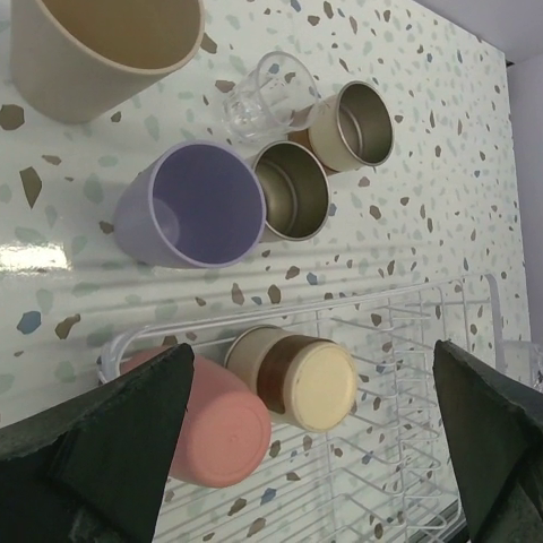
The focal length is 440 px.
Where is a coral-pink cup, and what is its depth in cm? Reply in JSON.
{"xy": [224, 438], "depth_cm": 23.5}
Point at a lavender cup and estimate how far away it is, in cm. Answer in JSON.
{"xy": [191, 212], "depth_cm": 34.3}
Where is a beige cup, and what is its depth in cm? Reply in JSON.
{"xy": [84, 55], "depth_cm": 20.6}
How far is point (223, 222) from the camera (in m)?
0.32
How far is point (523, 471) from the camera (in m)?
0.08
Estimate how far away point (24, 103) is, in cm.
29.1
